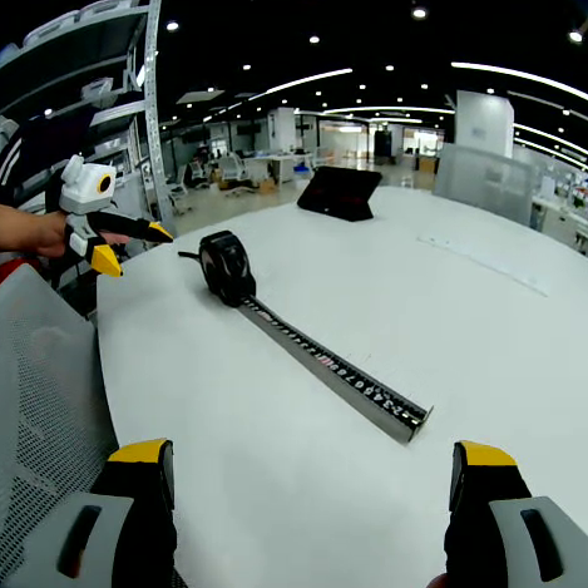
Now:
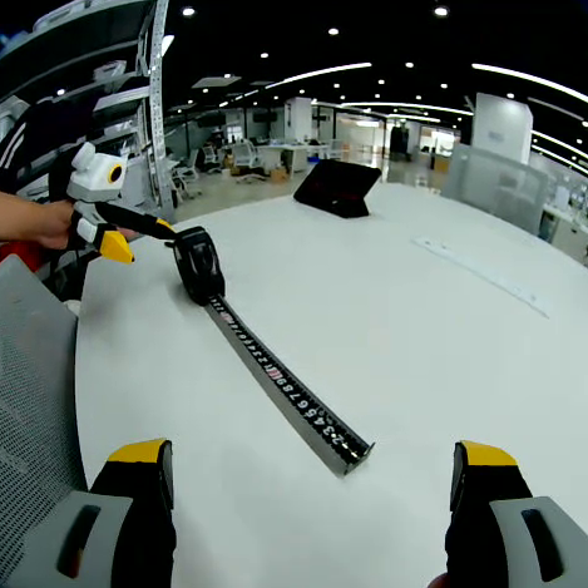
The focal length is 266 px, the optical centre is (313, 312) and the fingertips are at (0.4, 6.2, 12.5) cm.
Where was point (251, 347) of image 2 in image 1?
[297, 340]
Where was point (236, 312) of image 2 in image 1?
[272, 310]
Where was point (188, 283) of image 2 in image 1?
[217, 286]
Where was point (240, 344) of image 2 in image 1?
[285, 339]
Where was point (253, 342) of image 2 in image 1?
[298, 336]
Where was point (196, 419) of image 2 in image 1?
[236, 416]
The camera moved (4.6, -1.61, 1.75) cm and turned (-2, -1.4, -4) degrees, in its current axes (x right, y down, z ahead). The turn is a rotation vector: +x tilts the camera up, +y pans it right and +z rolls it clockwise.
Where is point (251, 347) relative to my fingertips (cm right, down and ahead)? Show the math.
Same point in image 1: (297, 340)
Lens distortion: small
With the camera's turn undone = (297, 340) rotated by (2, 1.4, 4) degrees = (302, 330)
Disparity in x = 302 - 251 = 51 px
Pixels from centre = 302 - 313 = -11 px
Depth = (focal length * move right - pixels from centre * move ahead) / disparity = (266 * 4.6 - (-11) * 1.75) / 51 = (1223.6 - (-19.25)) / 51 = 1242.85 / 51 = 24.4 cm
Right of the camera ≈ -5.8 cm
Down from the camera ≈ 3.3 cm
From the fingertips = (right, down, depth) - fingertips = (-5.8, 3.3, 24.4) - (0.4, 6.2, 12.5) = (-6.2, -2.9, 11.9) cm
Would the fingertips close on that exact spot? no
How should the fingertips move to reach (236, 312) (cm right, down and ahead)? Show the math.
Same point in image 1: (272, 310)
Lens distortion: small
With the camera's turn undone = (272, 310) rotated by (2, 1.4, 4) degrees = (279, 298)
Disparity in x = 279 - 236 = 43 px
Pixels from centre = 279 - 313 = -34 px
Depth = (focal length * move right - pixels from centre * move ahead) / disparity = (266 * 4.6 - (-34) * 1.75) / 43 = (1223.6 - (-59.5)) / 43 = 1283.1 / 43 = 29.8 cm
Right of the camera ≈ -8.9 cm
Down from the camera ≈ 0.0 cm
From the fingertips = (right, down, depth) - fingertips = (-8.9, 0.0, 29.8) - (0.4, 6.2, 12.5) = (-9.3, -6.2, 17.3) cm
Would the fingertips close on that exact spot? no
